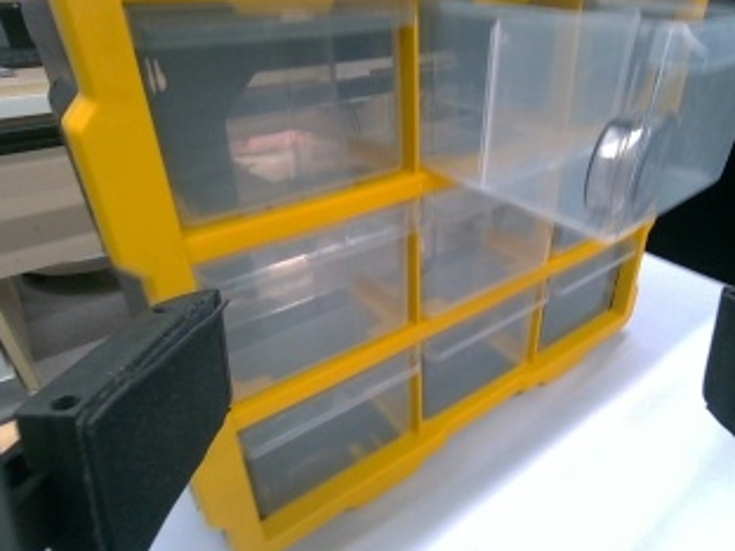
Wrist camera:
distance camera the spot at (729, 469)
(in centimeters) Around 33.9 centimeters.
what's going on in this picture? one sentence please a yellow-framed organizer with clear plastic drawers stands on a white surface, with one drawer pulled out at the upper right and black gripper fingers at the edges.
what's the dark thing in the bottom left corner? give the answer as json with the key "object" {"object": "black gripper finger"}
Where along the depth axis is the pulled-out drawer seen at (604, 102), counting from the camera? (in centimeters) Around 19.1 centimeters.
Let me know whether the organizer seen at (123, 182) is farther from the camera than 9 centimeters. Yep.
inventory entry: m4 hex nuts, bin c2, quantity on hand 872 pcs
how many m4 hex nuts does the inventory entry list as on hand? the entry lists 872 pcs on hand.
